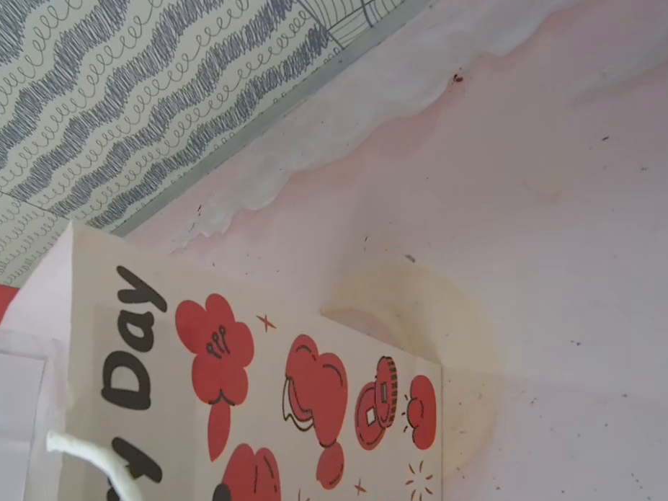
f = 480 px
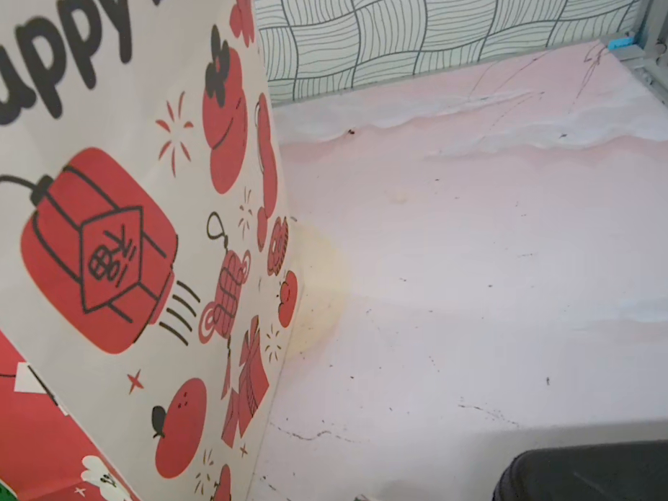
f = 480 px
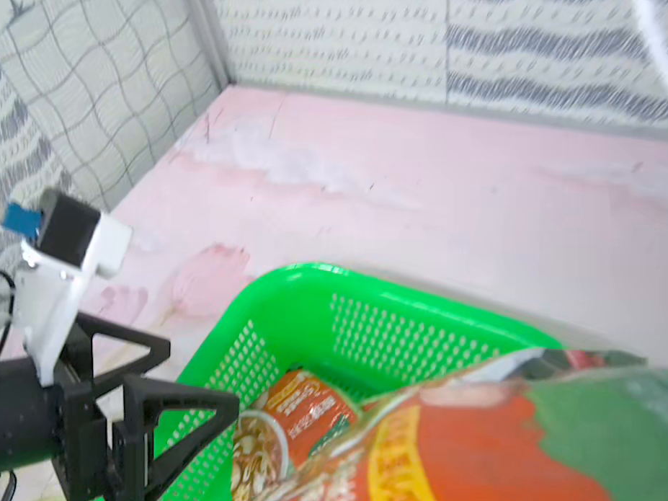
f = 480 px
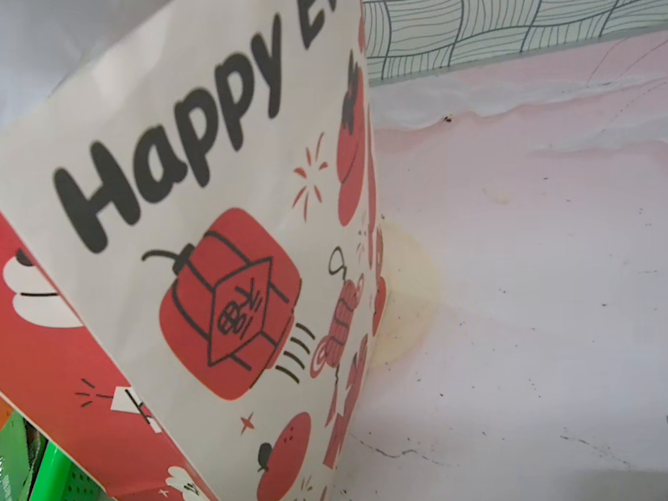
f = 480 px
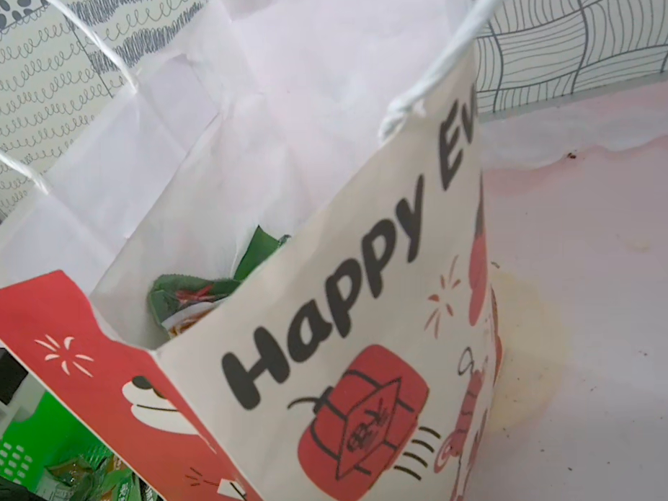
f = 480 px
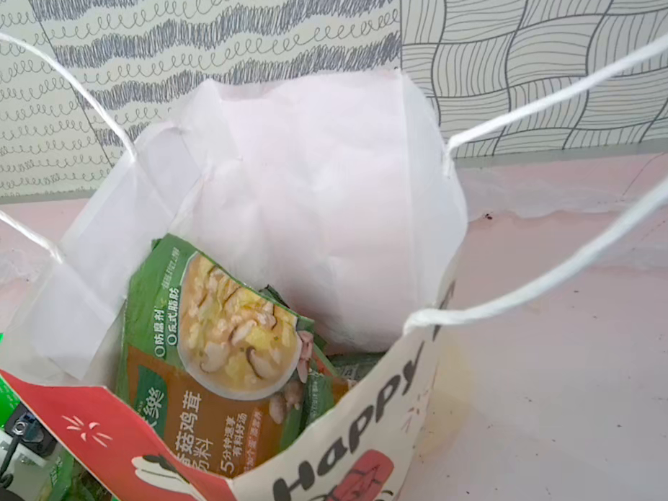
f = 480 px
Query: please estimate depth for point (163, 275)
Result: 25.6 cm
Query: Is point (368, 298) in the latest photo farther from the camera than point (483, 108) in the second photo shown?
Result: Nope
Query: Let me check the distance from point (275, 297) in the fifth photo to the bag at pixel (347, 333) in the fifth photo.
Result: 2.9 cm
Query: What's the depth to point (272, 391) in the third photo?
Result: 40.5 cm
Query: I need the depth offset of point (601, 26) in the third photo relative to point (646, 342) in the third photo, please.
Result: 13.4 cm
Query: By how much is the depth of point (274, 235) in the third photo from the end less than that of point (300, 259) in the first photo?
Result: 28.5 cm
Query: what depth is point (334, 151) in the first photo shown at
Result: 45.0 cm
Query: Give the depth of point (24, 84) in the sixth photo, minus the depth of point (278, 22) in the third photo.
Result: -15.7 cm
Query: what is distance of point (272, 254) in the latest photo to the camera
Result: 36.2 cm
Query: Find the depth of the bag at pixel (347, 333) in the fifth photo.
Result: 12.3 cm
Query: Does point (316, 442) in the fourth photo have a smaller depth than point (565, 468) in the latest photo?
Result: Yep
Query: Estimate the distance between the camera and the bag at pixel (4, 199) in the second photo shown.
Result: 9.7 cm
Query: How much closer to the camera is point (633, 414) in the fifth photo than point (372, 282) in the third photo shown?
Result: 7.3 cm
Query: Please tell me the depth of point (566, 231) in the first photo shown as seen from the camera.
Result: 32.9 cm
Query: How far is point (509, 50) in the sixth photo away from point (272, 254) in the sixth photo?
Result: 34.4 cm
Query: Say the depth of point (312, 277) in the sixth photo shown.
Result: 36.5 cm
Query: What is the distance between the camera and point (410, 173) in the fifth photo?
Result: 12.4 cm
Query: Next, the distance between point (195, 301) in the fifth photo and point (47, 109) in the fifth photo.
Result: 58.7 cm
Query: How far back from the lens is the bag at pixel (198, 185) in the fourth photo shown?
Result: 11.3 cm
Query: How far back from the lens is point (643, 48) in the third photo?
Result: 57.8 cm
